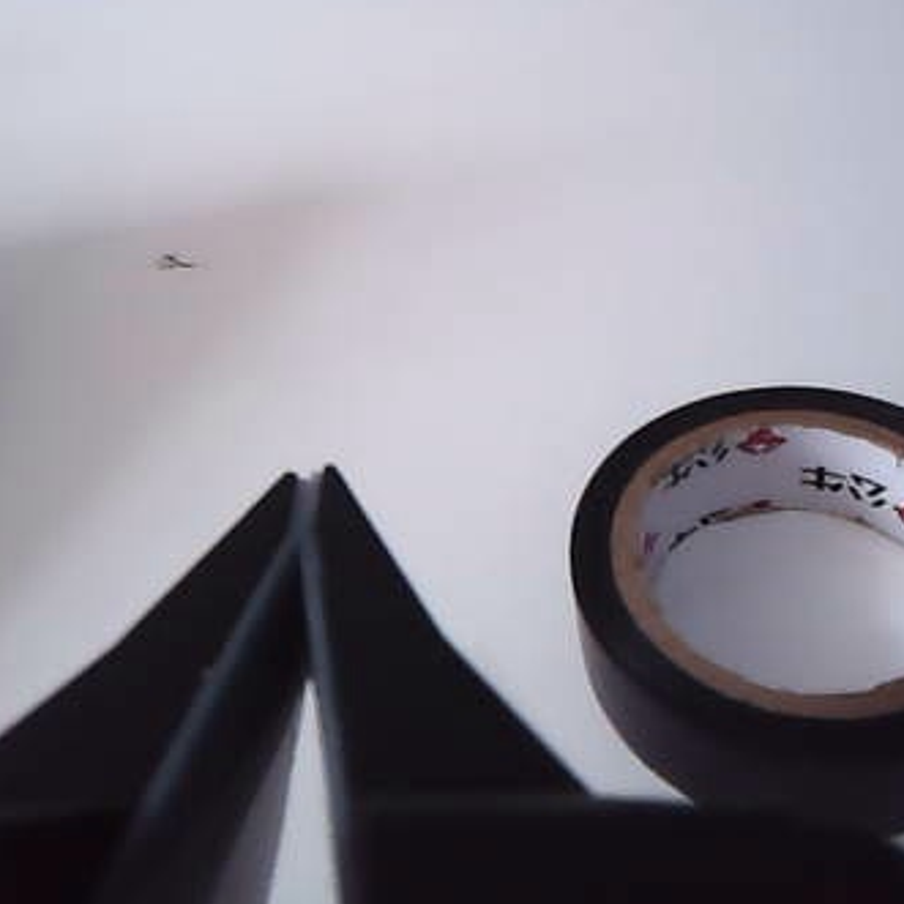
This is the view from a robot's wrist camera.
Question: State whether the black tape roll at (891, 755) appears left or right of the gripper. Tell me briefly.
Answer: That's right.

Question: In the gripper's frame, where vertically is the black tape roll compared with the gripper's line of pointing? Tell me briefly.
Answer: Looks like 29 millimeters down.

